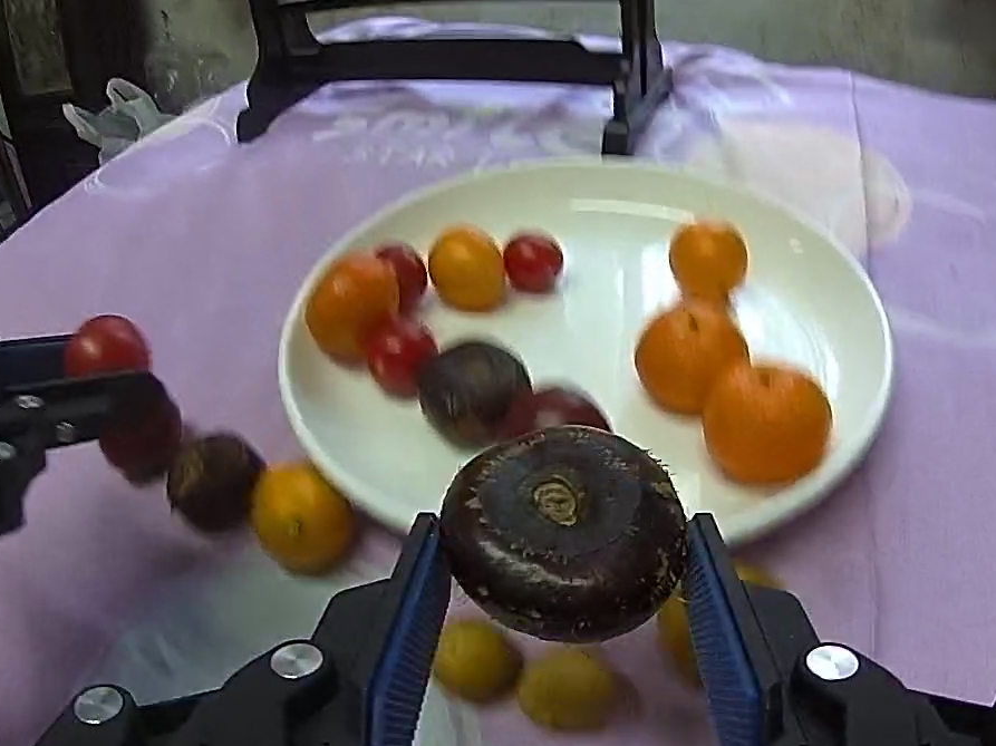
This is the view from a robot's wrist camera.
Question: Trimming the picture strip by strip from its bottom, does the small orange near (689, 346) survive longer than the dark fruit near (560, 526)?
1) yes 2) no
Answer: 1

Question: Does a band rising from the image's bottom edge touch the dark fruit near (560, 526) before it touches the small orange near (689, 346)?
1) no 2) yes
Answer: 2

